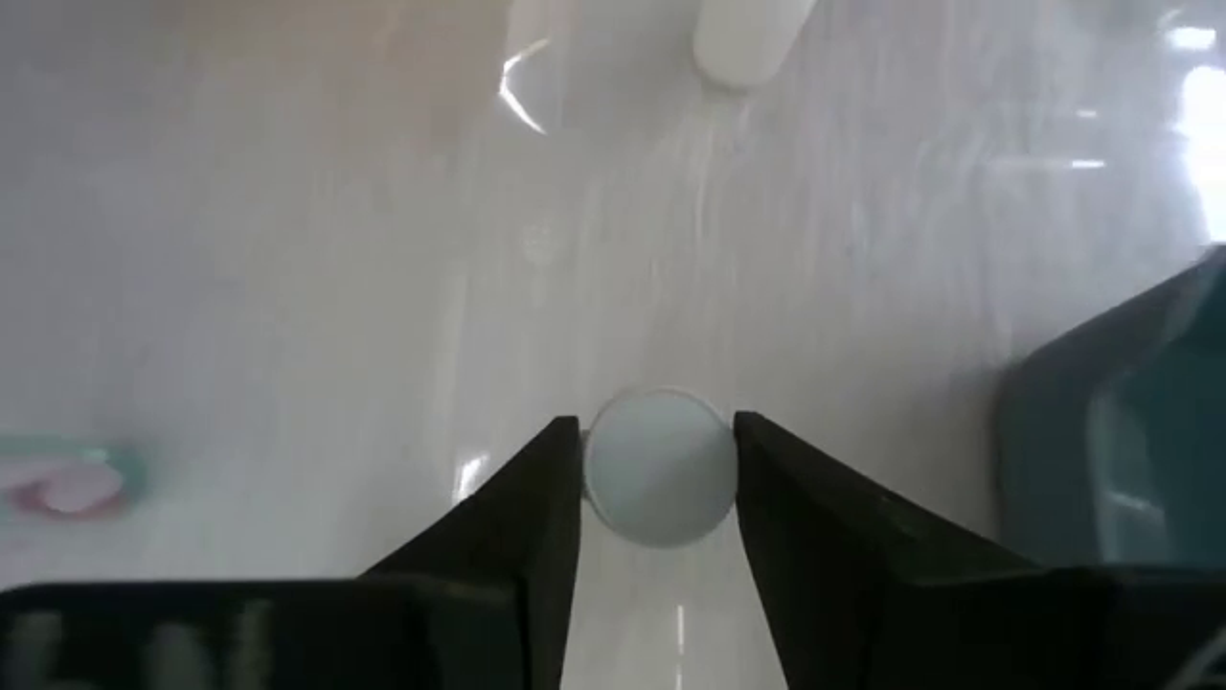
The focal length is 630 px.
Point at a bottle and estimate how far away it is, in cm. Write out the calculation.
Position in the image: (658, 462)
Edges: (659, 388), (659, 547)
Apparent size = 547 - 388 = 159 px
Physical size ≈ 2.5 cm
Depth = focal length × physical size / apparent size = 630 × 2.5 / 159 = 9.9 cm
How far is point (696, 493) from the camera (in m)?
0.098
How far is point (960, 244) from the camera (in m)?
0.216
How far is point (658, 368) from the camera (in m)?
0.197
